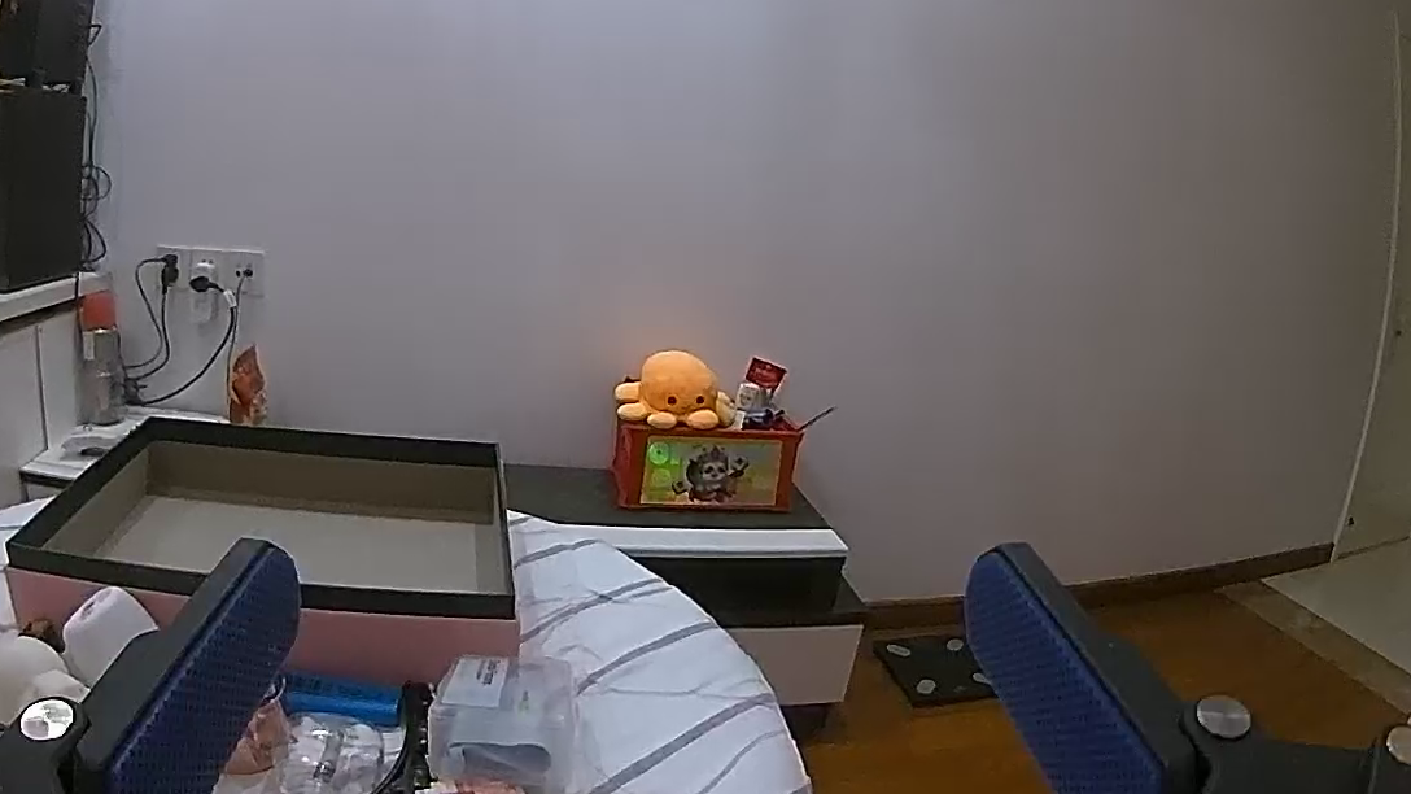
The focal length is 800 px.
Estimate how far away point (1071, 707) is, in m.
0.073
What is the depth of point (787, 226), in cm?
159.4
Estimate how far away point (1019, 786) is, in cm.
116.4
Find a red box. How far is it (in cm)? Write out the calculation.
Location: (681, 467)
Edges: (612, 464), (792, 469)
Apparent size = √((792 - 612)² + (469 - 464)²) = 180 px
Real size ≈ 33.3 cm
Distance from the camera = focal length · real size / apparent size = 800 · 33.3 / 180 = 148.0 cm
